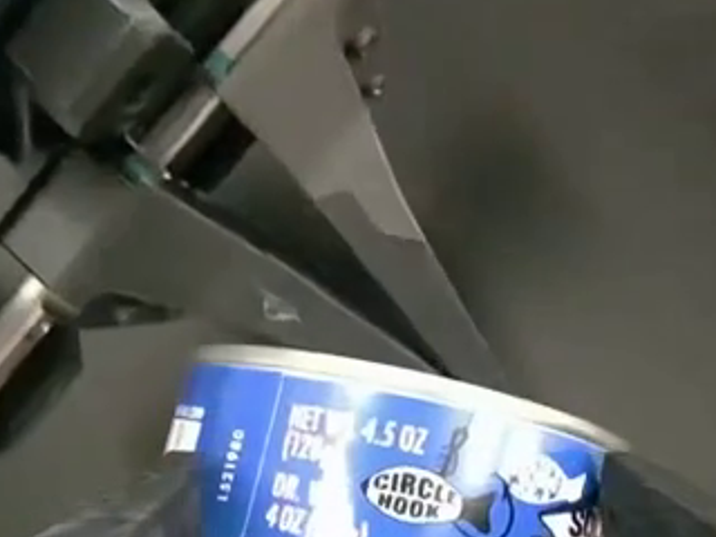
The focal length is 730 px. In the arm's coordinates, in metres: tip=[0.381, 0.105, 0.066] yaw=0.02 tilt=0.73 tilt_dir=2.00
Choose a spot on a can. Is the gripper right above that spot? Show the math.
Can: pixel (401, 482)
Spot straight below the gripper: (420, 491)
Offset right in the picture ≈ 0.000 m
Offset up in the picture ≈ 0.000 m
Picture right, in the arm's axes = (cos(yaw), sin(yaw)) = (cos(0.02), sin(0.02)) = (1.000, 0.020)
Picture up, in the arm's axes = (-sin(yaw), cos(yaw)) = (-0.020, 1.000)
Move = offset right · picture right + offset up · picture up = 0.000 · (1.000, 0.020) + 0.000 · (-0.020, 1.000) = (0.000, 0.000) m
New position = tip + move = (0.381, 0.105) + (0.000, 0.000) = (0.381, 0.105) m
Length of the move = √(0.000² + 0.000²) = 0.000 m
Lined up (within 0.02 m)? 0.000 < 0.02, so yes
